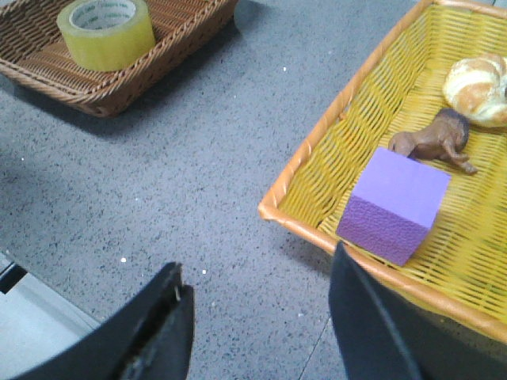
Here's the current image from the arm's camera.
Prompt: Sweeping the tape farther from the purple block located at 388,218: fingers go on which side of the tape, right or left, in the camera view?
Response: right

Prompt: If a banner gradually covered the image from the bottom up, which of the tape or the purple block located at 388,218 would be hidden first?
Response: the purple block

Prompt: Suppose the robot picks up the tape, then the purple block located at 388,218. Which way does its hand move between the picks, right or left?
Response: right

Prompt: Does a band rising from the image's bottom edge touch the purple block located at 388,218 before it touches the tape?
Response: yes

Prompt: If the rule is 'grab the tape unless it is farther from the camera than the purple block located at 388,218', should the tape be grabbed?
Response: no

